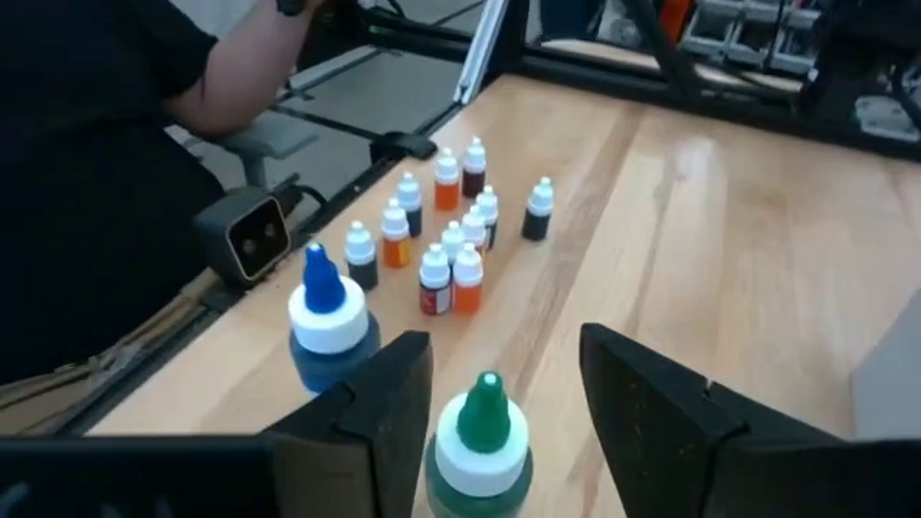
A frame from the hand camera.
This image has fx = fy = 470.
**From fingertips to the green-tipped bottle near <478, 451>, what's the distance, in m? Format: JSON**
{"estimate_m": 0.038}

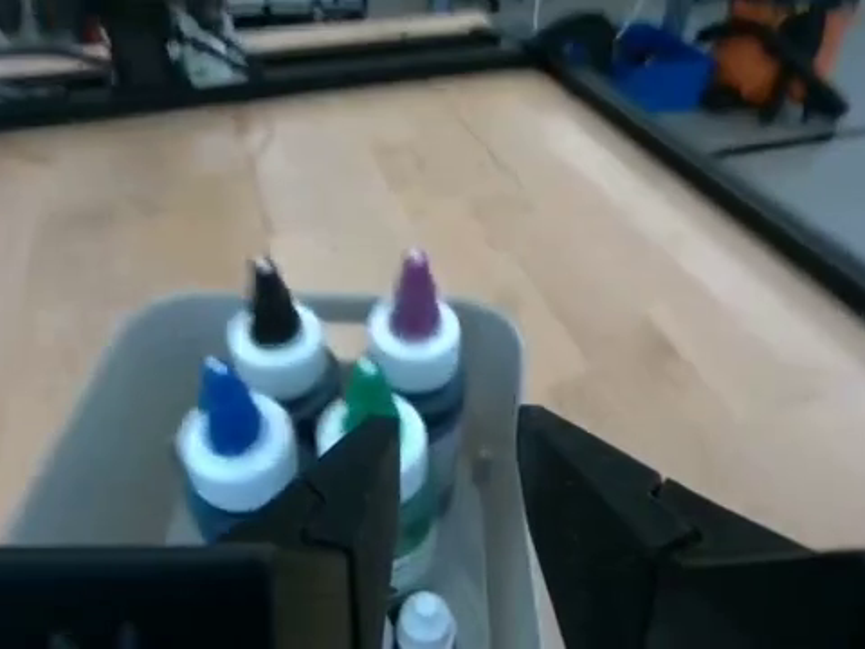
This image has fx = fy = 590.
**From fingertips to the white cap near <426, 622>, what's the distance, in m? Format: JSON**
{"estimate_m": 0.102}

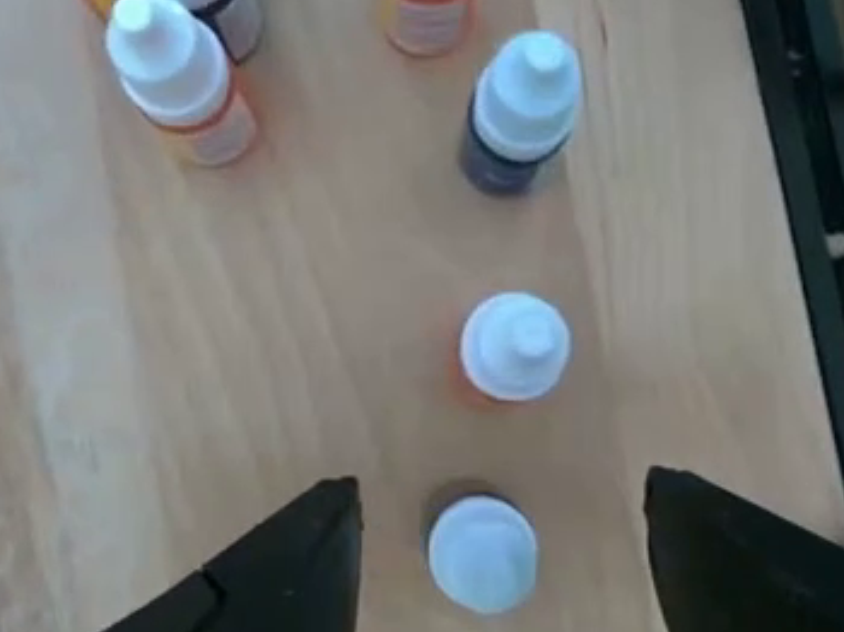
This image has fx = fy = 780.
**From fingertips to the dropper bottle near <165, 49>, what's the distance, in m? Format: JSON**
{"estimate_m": 0.084}

